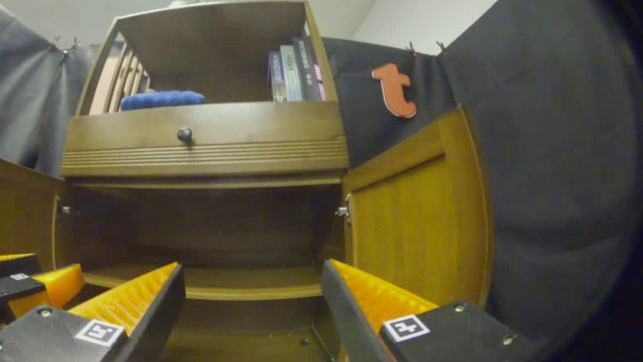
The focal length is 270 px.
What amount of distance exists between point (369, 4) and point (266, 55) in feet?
7.133

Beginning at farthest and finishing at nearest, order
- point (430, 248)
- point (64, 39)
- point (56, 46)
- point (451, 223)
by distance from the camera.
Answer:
1. point (64, 39)
2. point (56, 46)
3. point (430, 248)
4. point (451, 223)

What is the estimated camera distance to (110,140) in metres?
0.366

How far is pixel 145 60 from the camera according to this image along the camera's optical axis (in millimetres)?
699

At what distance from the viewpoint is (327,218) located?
61.6 cm

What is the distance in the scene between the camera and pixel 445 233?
0.232 m

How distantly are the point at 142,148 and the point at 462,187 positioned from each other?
481mm

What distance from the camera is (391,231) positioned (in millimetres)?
328

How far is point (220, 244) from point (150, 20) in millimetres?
845

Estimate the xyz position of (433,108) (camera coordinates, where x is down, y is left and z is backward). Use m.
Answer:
(-0.361, -0.549, -1.117)

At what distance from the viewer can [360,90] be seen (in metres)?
1.048

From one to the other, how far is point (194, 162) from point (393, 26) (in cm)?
222.5

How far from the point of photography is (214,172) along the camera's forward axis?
408mm

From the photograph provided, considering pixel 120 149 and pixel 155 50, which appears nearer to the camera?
pixel 120 149

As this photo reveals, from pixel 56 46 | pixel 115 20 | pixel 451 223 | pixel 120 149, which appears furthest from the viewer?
pixel 56 46

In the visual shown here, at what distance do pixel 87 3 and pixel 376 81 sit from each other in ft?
8.508

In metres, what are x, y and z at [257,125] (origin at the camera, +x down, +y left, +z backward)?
(-0.112, 0.113, -0.449)

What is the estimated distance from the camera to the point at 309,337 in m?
0.728

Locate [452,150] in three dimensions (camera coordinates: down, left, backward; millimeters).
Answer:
(-28, -124, -222)

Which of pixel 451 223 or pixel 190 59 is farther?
pixel 190 59

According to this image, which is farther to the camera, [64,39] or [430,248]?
[64,39]

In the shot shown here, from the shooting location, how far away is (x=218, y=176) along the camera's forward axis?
1.373ft

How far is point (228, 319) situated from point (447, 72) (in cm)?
158.6
